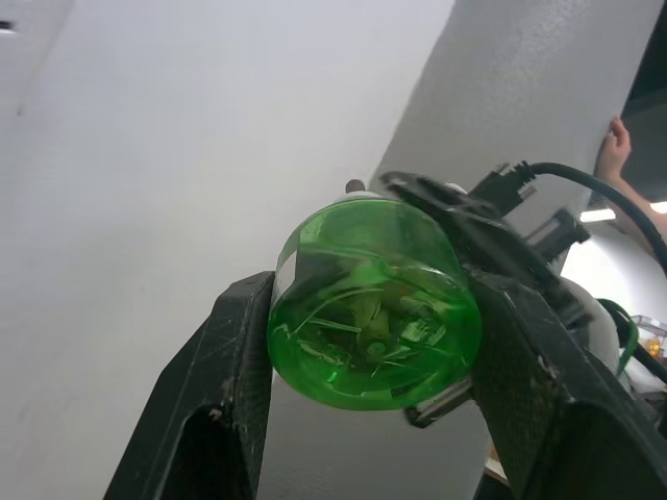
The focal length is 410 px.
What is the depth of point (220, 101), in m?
0.26
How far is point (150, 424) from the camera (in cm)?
5.9
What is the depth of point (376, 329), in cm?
8.0
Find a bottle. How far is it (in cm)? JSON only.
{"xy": [365, 301], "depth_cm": 7.7}
